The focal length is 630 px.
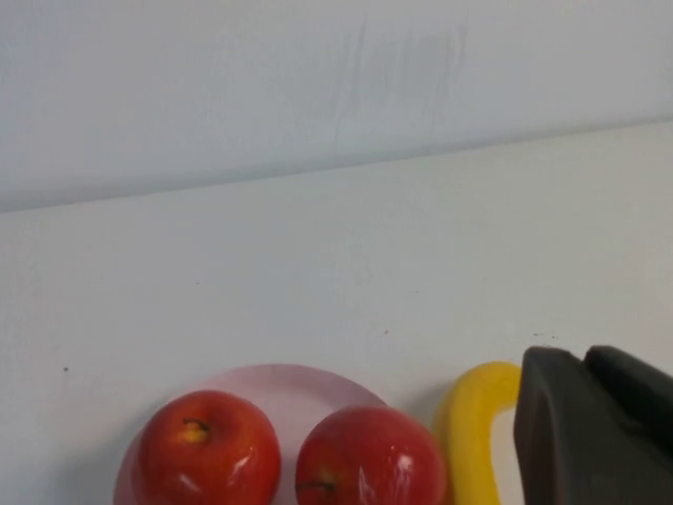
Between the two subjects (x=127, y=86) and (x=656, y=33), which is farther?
(x=656, y=33)

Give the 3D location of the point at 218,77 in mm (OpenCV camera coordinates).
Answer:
(-108, -174, 604)

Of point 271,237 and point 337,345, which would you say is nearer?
point 337,345

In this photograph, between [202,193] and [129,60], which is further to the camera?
[202,193]

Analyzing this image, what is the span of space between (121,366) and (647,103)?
2.412 feet

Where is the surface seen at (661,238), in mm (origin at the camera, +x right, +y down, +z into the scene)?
(317, -22, 617)

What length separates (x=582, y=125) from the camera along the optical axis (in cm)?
82.4

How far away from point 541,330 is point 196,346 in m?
0.273

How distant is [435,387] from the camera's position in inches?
18.16

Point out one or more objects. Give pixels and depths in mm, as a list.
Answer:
- pale wall (317, 85): 647 mm

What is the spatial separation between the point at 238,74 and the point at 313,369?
311mm

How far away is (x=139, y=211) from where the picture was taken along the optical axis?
625 mm

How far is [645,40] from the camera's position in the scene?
764 millimetres

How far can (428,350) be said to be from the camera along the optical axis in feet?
1.609

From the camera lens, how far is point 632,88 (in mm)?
813

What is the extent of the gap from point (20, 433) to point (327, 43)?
43.0 cm

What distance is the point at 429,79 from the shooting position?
690 millimetres

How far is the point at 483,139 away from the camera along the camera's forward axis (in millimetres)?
777
